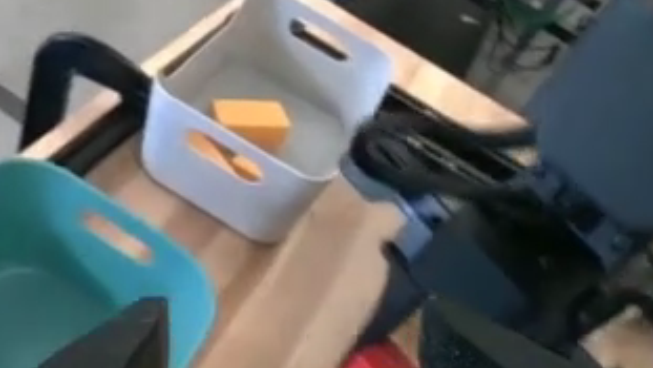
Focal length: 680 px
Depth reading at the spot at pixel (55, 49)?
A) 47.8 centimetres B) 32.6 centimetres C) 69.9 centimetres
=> A) 47.8 centimetres
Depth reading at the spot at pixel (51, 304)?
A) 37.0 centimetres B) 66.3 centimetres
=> A) 37.0 centimetres
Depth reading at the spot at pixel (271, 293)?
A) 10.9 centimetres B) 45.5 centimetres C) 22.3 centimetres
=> B) 45.5 centimetres
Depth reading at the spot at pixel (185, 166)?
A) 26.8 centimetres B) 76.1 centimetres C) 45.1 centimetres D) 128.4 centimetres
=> C) 45.1 centimetres
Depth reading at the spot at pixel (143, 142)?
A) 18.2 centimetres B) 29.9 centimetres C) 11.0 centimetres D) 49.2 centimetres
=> D) 49.2 centimetres
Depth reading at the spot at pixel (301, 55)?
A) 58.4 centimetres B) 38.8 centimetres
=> A) 58.4 centimetres
